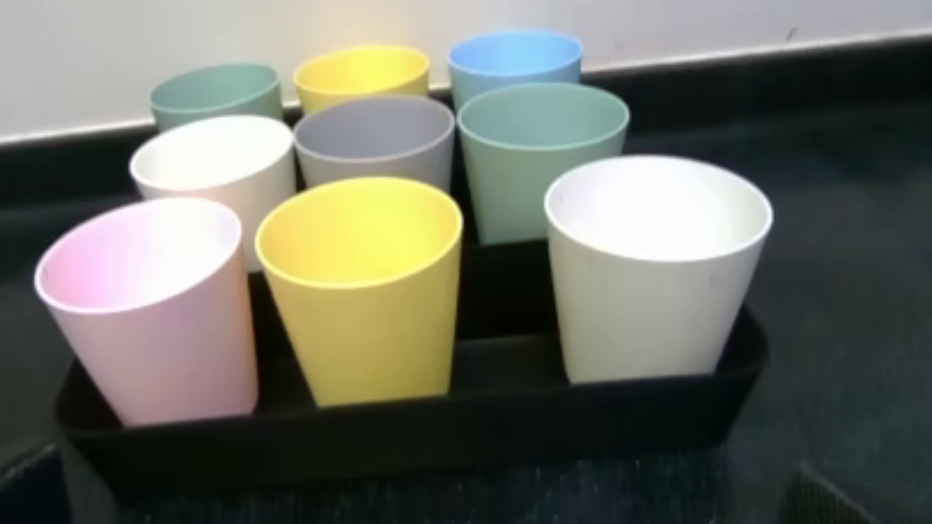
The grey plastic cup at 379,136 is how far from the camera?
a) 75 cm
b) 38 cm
b
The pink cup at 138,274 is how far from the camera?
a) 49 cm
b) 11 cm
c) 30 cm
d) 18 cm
c
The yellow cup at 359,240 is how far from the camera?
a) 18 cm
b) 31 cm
b
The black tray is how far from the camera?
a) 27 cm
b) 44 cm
a
